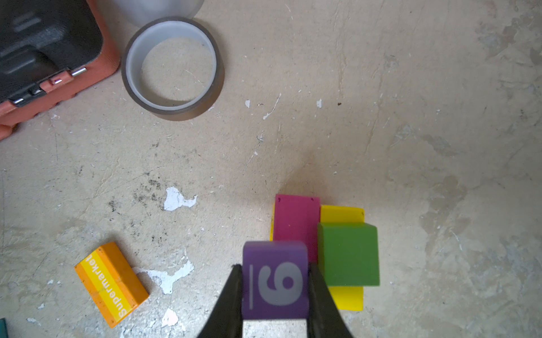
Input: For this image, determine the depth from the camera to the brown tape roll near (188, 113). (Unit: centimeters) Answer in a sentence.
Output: The brown tape roll near (188, 113) has a depth from the camera of 17.7 cm.
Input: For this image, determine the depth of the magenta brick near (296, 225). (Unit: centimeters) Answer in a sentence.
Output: The magenta brick near (296, 225) has a depth from the camera of 12.2 cm.
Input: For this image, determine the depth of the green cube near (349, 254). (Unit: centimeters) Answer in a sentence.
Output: The green cube near (349, 254) has a depth from the camera of 10.7 cm.
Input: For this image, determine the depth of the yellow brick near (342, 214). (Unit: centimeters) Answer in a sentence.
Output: The yellow brick near (342, 214) has a depth from the camera of 12.2 cm.
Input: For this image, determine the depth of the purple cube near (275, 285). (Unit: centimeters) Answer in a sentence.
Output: The purple cube near (275, 285) has a depth from the camera of 8.4 cm.
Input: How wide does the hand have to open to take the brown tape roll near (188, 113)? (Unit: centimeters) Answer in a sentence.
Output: In reality, the brown tape roll near (188, 113) is 9.1 cm wide.
